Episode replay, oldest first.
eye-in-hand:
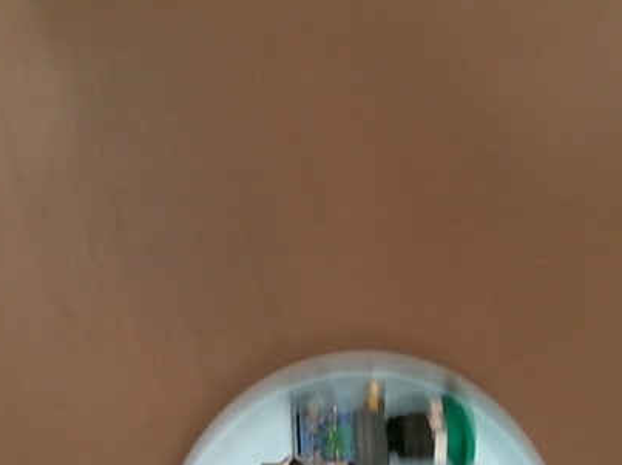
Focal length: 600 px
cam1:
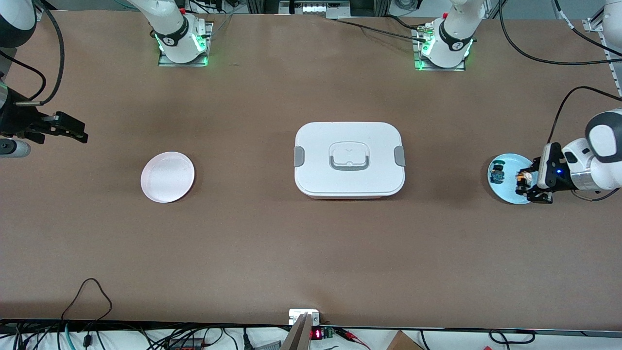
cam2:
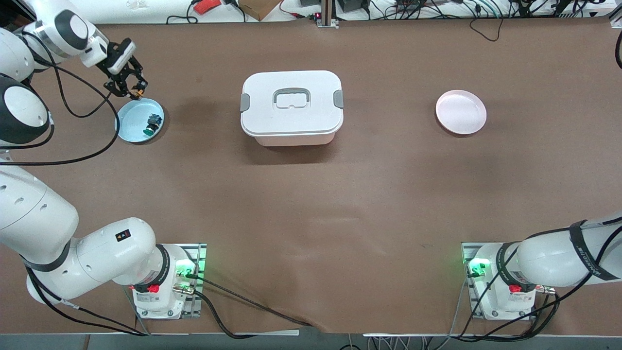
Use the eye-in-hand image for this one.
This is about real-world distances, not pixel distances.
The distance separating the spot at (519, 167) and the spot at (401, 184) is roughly 6.7cm.
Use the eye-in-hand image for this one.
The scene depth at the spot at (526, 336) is 30.9cm.
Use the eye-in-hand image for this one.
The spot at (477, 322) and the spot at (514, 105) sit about 12.5cm from each other.
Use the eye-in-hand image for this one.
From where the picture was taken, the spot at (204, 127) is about 31.3cm away.
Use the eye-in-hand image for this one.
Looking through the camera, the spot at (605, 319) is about 31.9cm away.
